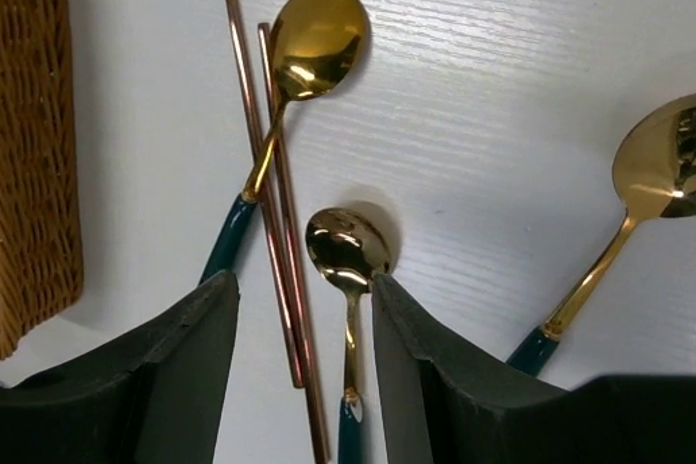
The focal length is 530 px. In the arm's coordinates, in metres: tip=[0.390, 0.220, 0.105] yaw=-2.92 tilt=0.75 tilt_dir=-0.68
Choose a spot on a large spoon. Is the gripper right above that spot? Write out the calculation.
Large spoon: at (679, 162)
Going straight down, the gripper lands at: (414, 208)
Gap right in the image ≈ 0.089 m
Gap up in the image ≈ 0.029 m
Image right, in the arm's axes = (cos(yaw), sin(yaw)) = (cos(-2.92), sin(-2.92)) = (-0.976, -0.220)
Image up, in the arm's axes = (-sin(yaw), cos(yaw)) = (0.220, -0.976)
Move = gap right · image right + gap up · image up = 0.089 · (-0.976, -0.220) + 0.029 · (0.220, -0.976) = (-0.080, -0.048) m
New position = tip + move = (0.390, 0.220) + (-0.080, -0.048) = (0.310, 0.172) m
Distance to move = √((-0.080)² + (-0.048)²) = 0.093 m
Lined up (within 0.02 m)? 0.093 ≥ 0.02, so no
